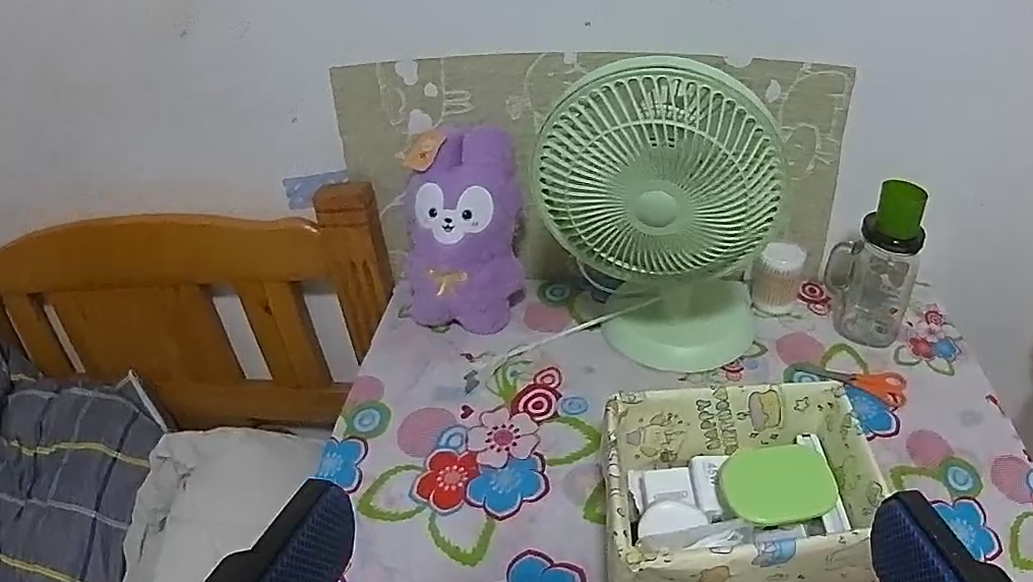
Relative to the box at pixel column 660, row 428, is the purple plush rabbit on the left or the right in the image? left
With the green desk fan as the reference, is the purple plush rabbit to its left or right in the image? left
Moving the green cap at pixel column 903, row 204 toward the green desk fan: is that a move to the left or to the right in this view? left
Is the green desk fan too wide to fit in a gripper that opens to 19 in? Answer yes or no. no
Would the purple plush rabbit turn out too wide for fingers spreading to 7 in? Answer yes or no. no
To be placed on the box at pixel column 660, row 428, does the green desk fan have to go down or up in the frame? down
